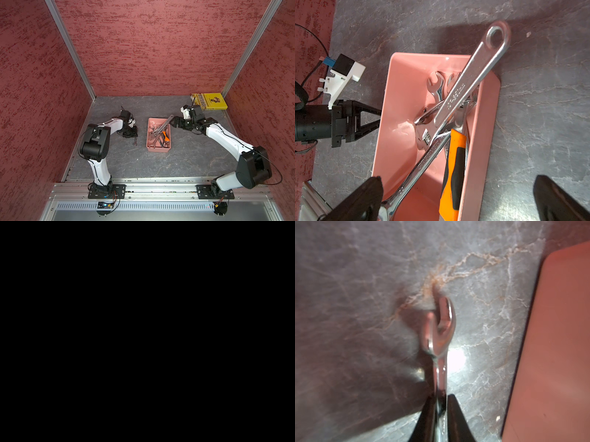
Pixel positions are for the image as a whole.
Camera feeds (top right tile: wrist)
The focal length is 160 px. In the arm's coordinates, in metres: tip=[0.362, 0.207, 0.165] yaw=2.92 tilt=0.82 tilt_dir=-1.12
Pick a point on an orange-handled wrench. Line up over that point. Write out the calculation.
Orange-handled wrench: pixel (451, 177)
Where the gripper would land: (519, 148)
Gap right in the image ≈ -0.065 m
Gap up in the image ≈ -0.030 m
Image right, in the arm's axes = (cos(yaw), sin(yaw)) = (cos(2.92), sin(2.92)) = (-0.976, 0.220)
Image up, in the arm's axes = (-sin(yaw), cos(yaw)) = (-0.220, -0.976)
Move = gap right * image right + gap up * image up = -0.065 * (-0.976, 0.220) + (-0.030) * (-0.220, -0.976) = (0.070, 0.015) m
New position = tip + move = (0.362, 0.207) + (0.070, 0.015) = (0.432, 0.222) m
Length of the move = sqrt(0.070^2 + 0.015^2) = 0.072 m
Lined up to begin with (within 0.02 m)? 0.072 >= 0.02, so no
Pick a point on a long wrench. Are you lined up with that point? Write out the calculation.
Long wrench: pixel (467, 91)
Where the gripper would land: (519, 148)
Gap right in the image ≈ -0.033 m
Gap up in the image ≈ 0.064 m
Image right, in the arm's axes = (cos(yaw), sin(yaw)) = (cos(2.92), sin(2.92)) = (-0.976, 0.220)
Image up, in the arm's axes = (-sin(yaw), cos(yaw)) = (-0.220, -0.976)
Move = gap right * image right + gap up * image up = -0.033 * (-0.976, 0.220) + 0.064 * (-0.220, -0.976) = (0.018, -0.070) m
New position = tip + move = (0.362, 0.207) + (0.018, -0.070) = (0.380, 0.137) m
Length of the move = sqrt(0.018^2 + (-0.070)^2) = 0.072 m
Lined up (within 0.02 m)? 0.072 >= 0.02, so no
